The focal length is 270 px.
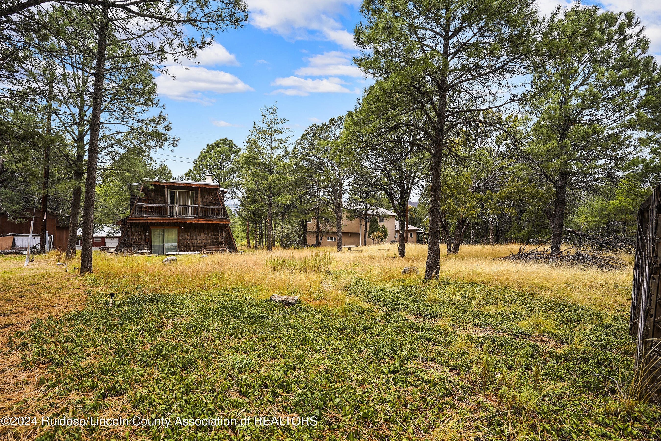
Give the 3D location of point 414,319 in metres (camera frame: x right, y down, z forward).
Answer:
(1.75, 2.07, 5.70)

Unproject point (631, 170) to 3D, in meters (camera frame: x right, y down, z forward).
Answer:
(13.65, -2.28, 12.29)

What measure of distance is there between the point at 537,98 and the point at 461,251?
1185cm

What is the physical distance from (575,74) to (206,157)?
35.0 m

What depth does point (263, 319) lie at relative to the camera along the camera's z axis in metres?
5.36

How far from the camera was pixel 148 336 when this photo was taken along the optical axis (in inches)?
169

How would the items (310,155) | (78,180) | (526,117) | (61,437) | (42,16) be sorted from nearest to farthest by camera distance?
1. (61,437)
2. (42,16)
3. (526,117)
4. (78,180)
5. (310,155)

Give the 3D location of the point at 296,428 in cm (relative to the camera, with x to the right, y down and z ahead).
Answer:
(-32, 192, 251)

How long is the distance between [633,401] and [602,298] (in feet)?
18.3

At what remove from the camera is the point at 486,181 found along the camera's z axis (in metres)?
15.3

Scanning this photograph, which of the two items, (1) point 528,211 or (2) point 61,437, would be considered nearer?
(2) point 61,437

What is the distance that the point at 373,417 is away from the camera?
264 centimetres

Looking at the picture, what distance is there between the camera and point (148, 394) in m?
2.86

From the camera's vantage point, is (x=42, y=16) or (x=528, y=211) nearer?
(x=42, y=16)

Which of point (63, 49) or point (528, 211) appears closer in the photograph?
point (63, 49)

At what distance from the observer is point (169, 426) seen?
248 cm

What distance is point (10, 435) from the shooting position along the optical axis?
7.50 ft

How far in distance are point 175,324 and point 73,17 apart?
6948mm

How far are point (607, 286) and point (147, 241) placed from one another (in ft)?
83.4

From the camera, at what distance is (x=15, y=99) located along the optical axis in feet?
17.8

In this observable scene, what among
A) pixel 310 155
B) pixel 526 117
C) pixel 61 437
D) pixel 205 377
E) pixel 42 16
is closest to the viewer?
pixel 61 437

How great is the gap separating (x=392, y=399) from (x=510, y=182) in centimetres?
1611

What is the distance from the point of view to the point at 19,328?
4.45 metres
